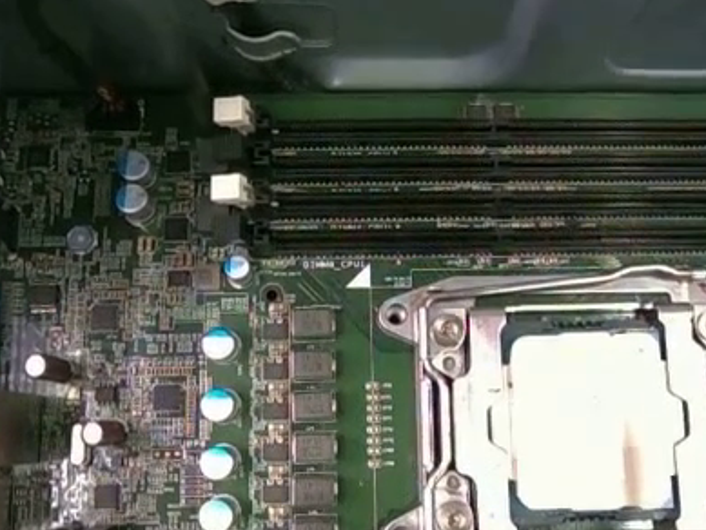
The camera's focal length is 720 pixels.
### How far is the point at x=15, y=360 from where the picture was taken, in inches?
That's 7.3 inches.

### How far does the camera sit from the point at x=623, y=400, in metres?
0.176 metres.

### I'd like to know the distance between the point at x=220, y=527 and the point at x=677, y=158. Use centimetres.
Somewhere around 15.3 centimetres.

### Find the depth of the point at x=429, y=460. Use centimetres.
The depth is 17.7 centimetres.

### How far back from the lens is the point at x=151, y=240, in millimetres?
Somewhere near 191 millimetres.

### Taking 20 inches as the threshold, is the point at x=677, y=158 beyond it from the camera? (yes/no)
No.

